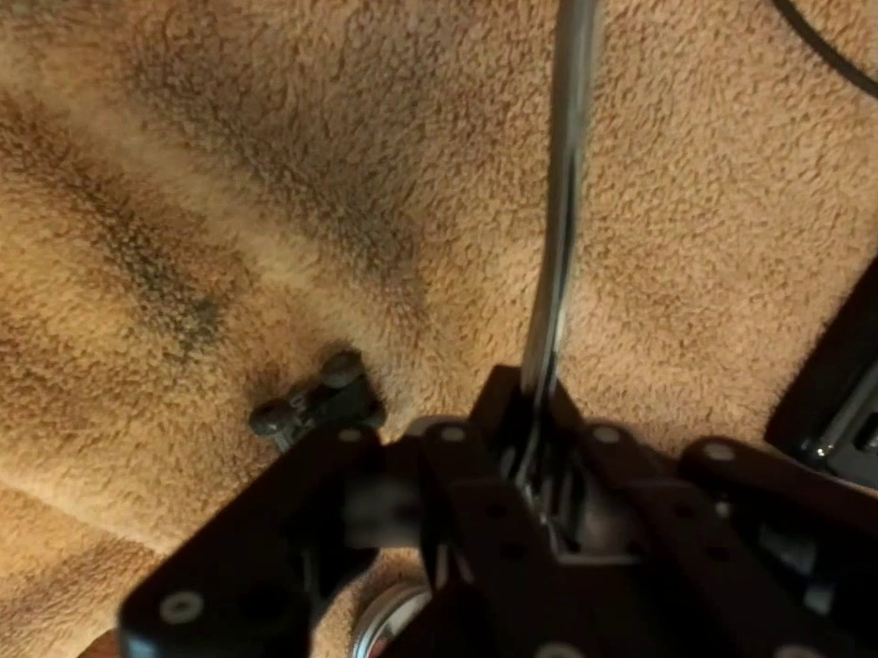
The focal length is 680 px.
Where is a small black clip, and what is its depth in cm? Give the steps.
Pixel: (336, 392)
Opposite edges: (254, 433), (371, 383)
Size in the image = √((371 − 254)² + (433 − 383)²) = 127 px
True size ≈ 4.0 cm
Distance = focal length × true size / size in the image = 680 × 4.0 / 127 = 21.4 cm
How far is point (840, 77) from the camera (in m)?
0.211
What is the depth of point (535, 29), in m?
0.191
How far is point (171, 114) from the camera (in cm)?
18.0
